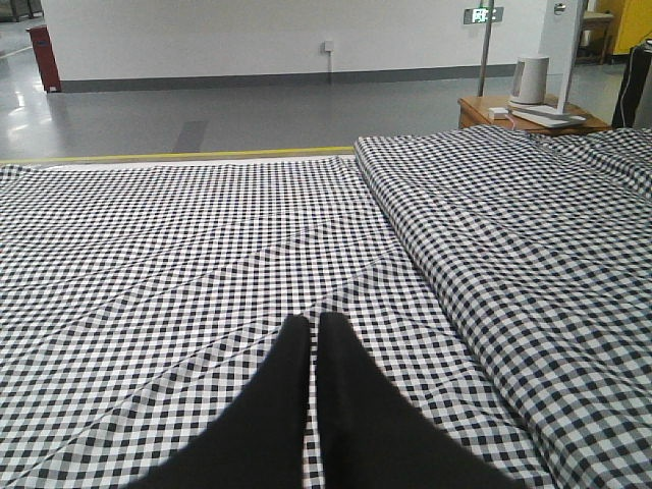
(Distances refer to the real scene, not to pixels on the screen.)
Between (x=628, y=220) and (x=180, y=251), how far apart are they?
33.71 inches

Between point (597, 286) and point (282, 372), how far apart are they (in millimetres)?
783

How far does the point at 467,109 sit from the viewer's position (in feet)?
6.785

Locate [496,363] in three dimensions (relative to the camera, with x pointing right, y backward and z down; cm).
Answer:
(24.1, -66.9, 18.6)

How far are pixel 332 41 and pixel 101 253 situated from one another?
412.5 cm

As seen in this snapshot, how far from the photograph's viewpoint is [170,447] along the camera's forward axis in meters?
0.618

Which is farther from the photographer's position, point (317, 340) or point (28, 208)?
point (28, 208)

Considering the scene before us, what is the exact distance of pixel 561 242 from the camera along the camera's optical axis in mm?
864

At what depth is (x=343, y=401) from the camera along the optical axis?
3.11 inches

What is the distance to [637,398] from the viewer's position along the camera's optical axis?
557mm

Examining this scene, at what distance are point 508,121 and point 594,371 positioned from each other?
4.487 feet

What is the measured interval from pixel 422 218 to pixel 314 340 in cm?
91.9

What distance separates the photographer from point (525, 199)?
1.035m

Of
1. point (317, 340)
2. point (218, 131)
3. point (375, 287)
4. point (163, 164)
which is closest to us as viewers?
point (317, 340)

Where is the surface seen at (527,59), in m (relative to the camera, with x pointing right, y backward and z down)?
(0.799, -1.902, -0.612)

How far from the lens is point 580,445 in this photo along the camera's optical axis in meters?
0.529

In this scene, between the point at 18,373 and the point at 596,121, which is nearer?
the point at 18,373

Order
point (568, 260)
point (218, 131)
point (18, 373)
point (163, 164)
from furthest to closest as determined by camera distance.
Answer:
point (218, 131) > point (163, 164) > point (568, 260) > point (18, 373)

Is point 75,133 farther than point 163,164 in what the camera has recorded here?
Yes

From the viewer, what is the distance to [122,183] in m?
1.384

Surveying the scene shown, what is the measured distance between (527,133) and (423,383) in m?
0.937

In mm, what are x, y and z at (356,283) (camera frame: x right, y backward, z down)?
(76, -912, 111)

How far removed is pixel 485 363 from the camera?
0.689 metres
